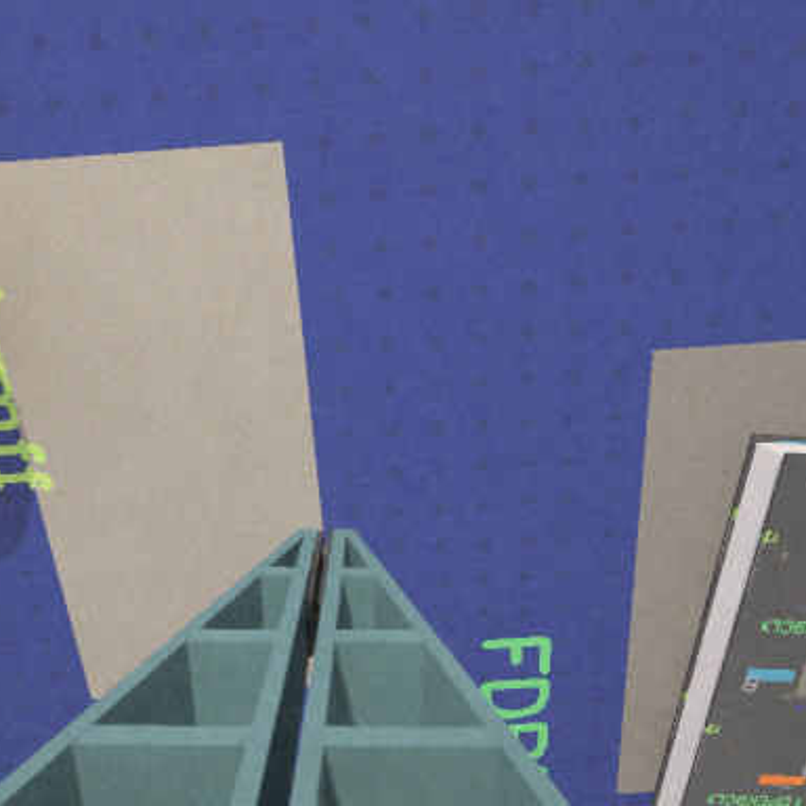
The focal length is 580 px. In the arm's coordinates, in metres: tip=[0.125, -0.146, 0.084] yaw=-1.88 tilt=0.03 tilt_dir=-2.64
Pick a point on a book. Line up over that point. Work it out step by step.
Book: pixel (800, 637)
Going straight down, the gripper lands at: (334, 481)
Gap right in the image: about 0.128 m
Gap up in the image: about -0.041 m
Image right, in the arm's axes = (cos(yaw), sin(yaw)) = (cos(-1.88), sin(-1.88)) = (-0.304, -0.953)
Image up, in the arm's axes = (-sin(yaw), cos(yaw)) = (0.953, -0.304)
Move = gap right * image right + gap up * image up = 0.128 * (-0.304, -0.953) + (-0.041) * (0.953, -0.304) = (-0.078, -0.110) m
Target = tip + move = (0.125, -0.146) + (-0.078, -0.110) = (0.047, -0.256) m
Distance to move = sqrt((-0.078)^2 + (-0.110)^2) = 0.135 m
Lined up to begin with (within 0.02 m)? 0.135 >= 0.02, so no
